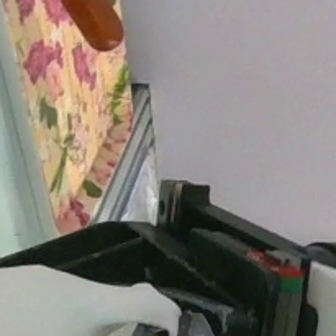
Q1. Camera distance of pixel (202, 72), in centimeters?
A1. Roughly 80.7 cm from the viewpoint.

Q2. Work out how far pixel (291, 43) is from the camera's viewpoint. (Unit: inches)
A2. I'd say 29.9 in.

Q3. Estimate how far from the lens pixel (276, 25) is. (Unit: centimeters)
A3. The depth is 75.0 cm.

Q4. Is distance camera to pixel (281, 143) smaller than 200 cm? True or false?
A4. True.

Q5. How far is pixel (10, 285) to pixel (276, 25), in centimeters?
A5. Roughly 64.7 cm in a straight line.

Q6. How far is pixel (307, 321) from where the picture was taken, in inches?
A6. It's roughly 7.1 in from the lens.

